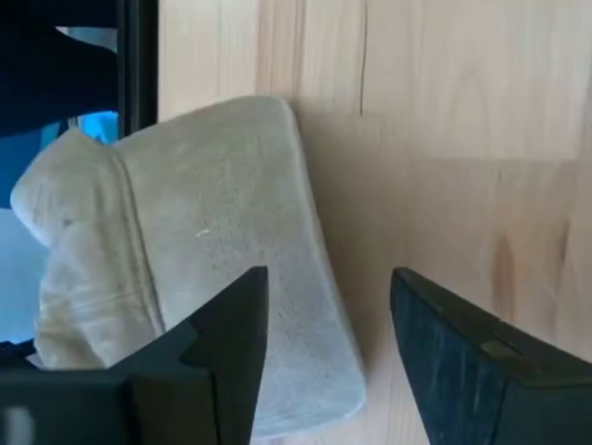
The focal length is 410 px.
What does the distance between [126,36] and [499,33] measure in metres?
0.193

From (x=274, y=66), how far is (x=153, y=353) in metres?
0.138

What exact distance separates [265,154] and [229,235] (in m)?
0.030

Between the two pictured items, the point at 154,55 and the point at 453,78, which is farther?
the point at 154,55

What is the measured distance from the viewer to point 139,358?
6.2 centimetres

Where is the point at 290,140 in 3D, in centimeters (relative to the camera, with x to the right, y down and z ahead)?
(-0.2, -2.7, 13.6)

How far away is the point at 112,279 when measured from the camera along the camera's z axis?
0.164 metres

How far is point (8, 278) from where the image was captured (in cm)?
206.2

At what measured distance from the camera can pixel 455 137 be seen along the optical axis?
13.2 cm

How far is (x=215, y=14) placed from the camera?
7.37 inches

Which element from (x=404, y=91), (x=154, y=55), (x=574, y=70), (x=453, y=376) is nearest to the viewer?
(x=453, y=376)

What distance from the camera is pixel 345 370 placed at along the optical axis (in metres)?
0.136

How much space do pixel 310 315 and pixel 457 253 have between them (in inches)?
2.07

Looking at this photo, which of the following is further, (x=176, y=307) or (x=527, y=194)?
(x=176, y=307)

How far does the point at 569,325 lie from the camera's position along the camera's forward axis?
120 mm

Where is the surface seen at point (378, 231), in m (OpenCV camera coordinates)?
(0.030, 0.003, 0.152)

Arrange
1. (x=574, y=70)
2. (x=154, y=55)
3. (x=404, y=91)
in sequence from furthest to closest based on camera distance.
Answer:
(x=154, y=55), (x=404, y=91), (x=574, y=70)

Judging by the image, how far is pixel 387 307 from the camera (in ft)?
0.502

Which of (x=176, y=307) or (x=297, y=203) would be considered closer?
(x=297, y=203)

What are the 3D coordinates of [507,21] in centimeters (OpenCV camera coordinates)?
(6.2, -5.9, 12.0)

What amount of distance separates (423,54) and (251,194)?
2.88 inches

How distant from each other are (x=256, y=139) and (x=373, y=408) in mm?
112

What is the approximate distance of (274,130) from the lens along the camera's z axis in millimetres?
140
